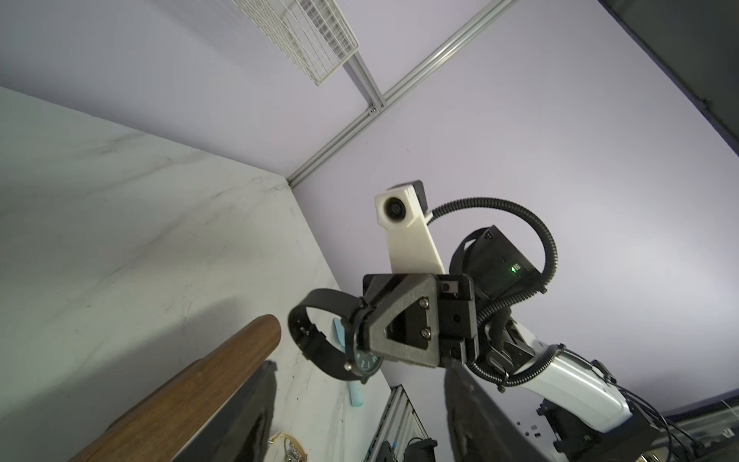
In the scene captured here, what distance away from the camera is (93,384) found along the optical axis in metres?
0.264

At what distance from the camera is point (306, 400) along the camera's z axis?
0.477m

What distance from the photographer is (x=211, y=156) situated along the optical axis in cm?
60.8

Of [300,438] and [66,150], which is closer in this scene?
[66,150]

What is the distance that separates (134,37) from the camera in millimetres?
380

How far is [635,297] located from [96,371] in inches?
39.37

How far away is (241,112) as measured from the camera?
0.589 metres

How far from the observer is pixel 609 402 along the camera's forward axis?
0.299 metres

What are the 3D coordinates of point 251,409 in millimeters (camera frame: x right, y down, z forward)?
(-31, 47, 71)

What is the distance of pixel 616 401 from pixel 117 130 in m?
0.794

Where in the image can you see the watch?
[316,343]

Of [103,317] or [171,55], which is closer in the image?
[103,317]

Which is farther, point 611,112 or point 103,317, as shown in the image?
point 611,112

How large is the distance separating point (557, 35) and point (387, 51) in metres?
0.453

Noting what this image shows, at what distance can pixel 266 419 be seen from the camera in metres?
0.084

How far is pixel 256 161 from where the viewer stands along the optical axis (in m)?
0.762

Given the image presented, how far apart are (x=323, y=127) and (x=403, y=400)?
2.656 feet

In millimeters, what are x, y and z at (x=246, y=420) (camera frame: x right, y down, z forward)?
(-31, 48, 69)
